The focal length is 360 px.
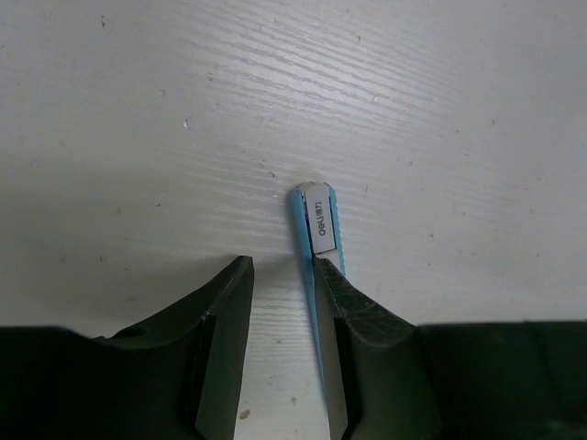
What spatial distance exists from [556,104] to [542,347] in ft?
0.667

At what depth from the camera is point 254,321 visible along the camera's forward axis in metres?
0.162

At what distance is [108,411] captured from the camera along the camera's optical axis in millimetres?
44

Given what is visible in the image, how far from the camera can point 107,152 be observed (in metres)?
0.131

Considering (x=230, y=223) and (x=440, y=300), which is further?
(x=440, y=300)

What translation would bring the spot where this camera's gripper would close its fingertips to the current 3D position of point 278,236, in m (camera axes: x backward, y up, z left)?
(-0.008, 0.011, 0.002)

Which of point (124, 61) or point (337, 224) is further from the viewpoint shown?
point (337, 224)

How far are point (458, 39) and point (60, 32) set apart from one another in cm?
16.0

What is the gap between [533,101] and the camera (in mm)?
180

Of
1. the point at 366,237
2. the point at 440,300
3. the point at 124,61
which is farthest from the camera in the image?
the point at 440,300

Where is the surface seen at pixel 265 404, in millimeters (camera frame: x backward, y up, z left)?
(-173, -87, 15)

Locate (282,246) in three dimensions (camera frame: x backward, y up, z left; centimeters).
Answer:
(-15.8, -0.9, 0.6)

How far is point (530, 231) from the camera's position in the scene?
0.650 ft

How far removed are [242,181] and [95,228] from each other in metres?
0.059

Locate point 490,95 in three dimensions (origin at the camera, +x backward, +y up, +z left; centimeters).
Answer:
(-17.2, 6.3, -9.4)

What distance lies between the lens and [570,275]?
0.705 ft

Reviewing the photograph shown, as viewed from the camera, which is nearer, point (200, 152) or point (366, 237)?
point (200, 152)

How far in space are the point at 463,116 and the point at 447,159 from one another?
2.2 cm

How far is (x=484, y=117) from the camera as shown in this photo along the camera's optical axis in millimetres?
174

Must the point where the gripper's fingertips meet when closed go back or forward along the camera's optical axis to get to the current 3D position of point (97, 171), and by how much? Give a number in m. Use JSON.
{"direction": "back", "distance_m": 0.018}

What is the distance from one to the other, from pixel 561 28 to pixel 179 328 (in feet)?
0.721

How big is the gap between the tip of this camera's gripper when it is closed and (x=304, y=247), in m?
0.014

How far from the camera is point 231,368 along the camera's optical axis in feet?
0.346

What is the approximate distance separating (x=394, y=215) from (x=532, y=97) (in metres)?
0.094

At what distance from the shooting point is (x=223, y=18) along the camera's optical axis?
13.3cm

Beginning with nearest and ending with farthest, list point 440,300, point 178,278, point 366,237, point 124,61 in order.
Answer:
point 124,61 < point 178,278 < point 366,237 < point 440,300

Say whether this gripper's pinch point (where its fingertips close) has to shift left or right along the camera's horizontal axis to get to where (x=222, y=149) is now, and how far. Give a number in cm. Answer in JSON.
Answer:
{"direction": "left", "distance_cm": 2.3}
